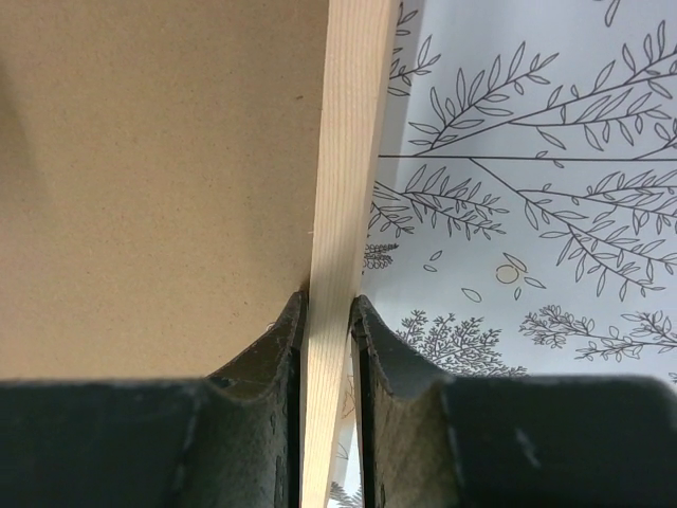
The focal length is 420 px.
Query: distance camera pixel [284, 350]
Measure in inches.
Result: Its depth is about 3.7 inches.
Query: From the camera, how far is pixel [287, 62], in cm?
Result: Somewhere near 12.1 centimetres.
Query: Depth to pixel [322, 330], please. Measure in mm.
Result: Estimated at 155 millimetres.
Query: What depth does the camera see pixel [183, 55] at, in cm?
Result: It's 12.4 centimetres away.
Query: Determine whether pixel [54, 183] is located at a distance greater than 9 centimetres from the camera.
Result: Yep.
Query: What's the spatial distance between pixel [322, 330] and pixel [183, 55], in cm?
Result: I'd say 10.2 centimetres.
